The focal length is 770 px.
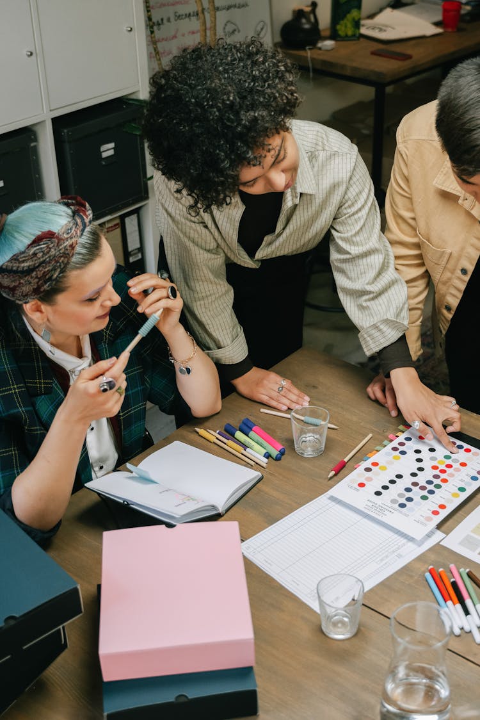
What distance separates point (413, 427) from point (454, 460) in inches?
5.0

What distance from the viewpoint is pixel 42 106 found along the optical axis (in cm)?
243

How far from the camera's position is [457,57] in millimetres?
3889

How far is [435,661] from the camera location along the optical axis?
1.04 m

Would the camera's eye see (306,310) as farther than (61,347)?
Yes

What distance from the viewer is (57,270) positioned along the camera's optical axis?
1.39 metres

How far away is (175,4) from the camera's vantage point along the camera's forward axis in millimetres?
3371

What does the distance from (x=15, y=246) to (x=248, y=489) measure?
61cm

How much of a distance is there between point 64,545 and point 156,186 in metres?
0.83

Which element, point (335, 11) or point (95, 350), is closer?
point (95, 350)

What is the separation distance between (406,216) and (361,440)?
1.92 feet

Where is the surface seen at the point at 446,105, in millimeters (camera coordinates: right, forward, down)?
(377, 1416, -465)

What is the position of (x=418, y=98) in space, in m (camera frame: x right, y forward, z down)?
(1.01, 4.38, -1.48)

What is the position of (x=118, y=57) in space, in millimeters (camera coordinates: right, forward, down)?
(-411, 2623, -1024)

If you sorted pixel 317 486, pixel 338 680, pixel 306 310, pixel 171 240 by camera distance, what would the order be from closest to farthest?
1. pixel 338 680
2. pixel 317 486
3. pixel 171 240
4. pixel 306 310

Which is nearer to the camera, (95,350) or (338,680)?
(338,680)

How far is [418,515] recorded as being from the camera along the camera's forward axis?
1.40 metres

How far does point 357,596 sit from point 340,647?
0.26 feet

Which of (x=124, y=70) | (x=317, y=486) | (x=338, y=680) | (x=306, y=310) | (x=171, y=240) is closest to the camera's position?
(x=338, y=680)

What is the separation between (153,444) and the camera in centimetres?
185

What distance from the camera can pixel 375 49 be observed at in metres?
3.74

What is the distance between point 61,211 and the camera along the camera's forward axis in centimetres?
142

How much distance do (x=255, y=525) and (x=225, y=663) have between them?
35 cm
